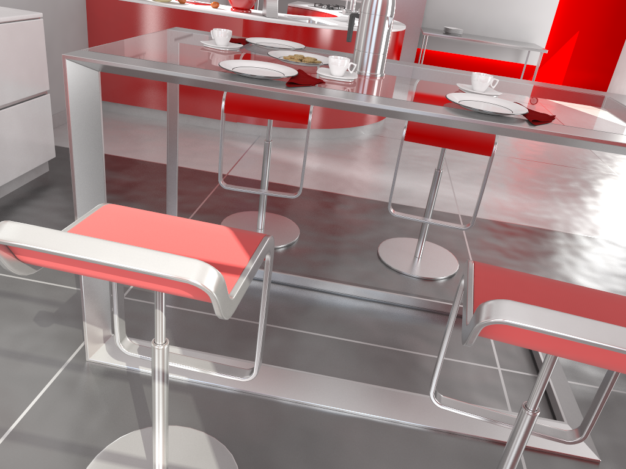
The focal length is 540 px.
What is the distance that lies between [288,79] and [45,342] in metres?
1.25

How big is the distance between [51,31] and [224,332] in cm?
279

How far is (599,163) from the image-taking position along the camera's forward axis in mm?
4865

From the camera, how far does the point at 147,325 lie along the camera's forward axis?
6.67 ft

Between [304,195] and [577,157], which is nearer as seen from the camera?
[304,195]

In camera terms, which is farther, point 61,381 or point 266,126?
point 266,126

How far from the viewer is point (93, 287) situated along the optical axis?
5.69 feet

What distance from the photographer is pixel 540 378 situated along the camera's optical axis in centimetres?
113

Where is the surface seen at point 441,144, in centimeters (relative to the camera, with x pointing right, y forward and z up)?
(55, 234, 39)

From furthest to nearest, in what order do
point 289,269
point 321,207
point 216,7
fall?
point 216,7 > point 321,207 > point 289,269

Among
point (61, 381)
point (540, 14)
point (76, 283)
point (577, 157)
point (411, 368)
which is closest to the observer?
point (61, 381)

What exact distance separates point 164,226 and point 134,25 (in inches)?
135

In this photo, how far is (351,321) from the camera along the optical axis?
222cm

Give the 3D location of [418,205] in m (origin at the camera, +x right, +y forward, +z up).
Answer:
(0.67, 3.44, 0.18)

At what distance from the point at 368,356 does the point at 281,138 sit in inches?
105

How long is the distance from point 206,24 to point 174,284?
11.6 ft

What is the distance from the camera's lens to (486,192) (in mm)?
3825

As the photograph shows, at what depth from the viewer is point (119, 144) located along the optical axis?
3.75 meters

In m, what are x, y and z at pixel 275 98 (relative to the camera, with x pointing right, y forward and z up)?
(-0.10, 1.43, 0.36)

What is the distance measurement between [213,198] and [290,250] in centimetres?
70

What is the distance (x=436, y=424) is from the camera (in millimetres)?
1749

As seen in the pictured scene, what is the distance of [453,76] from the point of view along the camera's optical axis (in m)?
1.85

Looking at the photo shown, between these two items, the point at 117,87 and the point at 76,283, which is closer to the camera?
the point at 76,283
